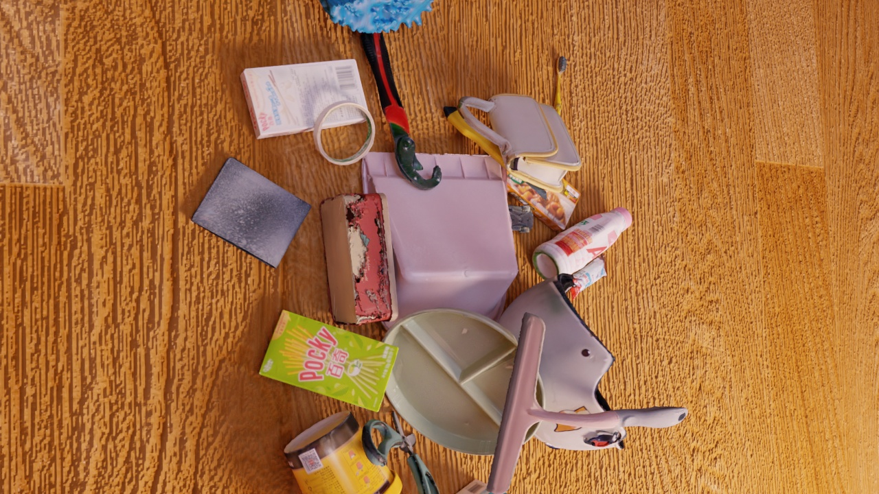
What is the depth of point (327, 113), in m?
0.83
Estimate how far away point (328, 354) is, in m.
0.78
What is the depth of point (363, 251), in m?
0.78
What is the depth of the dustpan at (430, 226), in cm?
90.6
